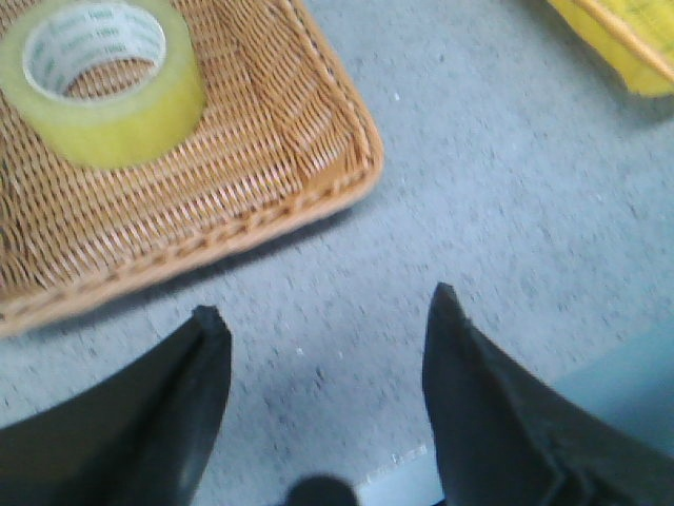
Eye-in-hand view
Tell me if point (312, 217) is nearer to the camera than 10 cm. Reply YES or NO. NO.
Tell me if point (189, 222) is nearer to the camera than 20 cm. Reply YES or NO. NO.
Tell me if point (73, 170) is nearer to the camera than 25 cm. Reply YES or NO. NO.
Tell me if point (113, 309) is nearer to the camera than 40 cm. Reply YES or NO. YES.
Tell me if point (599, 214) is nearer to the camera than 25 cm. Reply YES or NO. NO.
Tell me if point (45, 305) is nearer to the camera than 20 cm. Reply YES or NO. NO.
